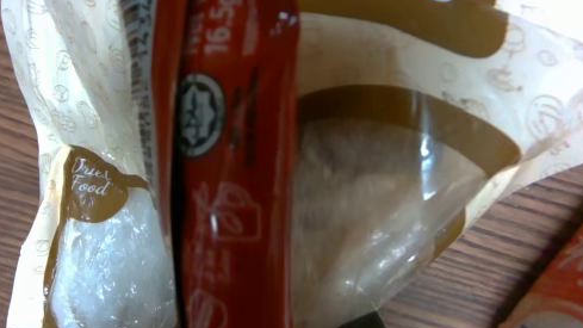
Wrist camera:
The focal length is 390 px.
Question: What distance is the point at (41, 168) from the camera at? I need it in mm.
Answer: 136 millimeters from the camera.

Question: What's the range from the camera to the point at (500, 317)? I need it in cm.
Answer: About 14.6 centimeters from the camera.

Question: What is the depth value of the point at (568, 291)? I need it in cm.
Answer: 12.6 centimeters from the camera.

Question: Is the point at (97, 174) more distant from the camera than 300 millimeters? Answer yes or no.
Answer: No

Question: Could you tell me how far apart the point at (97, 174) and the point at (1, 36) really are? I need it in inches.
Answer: Best guess: 2.8 inches.

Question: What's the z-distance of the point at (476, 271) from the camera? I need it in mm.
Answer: The point at (476, 271) sits about 144 millimeters away.

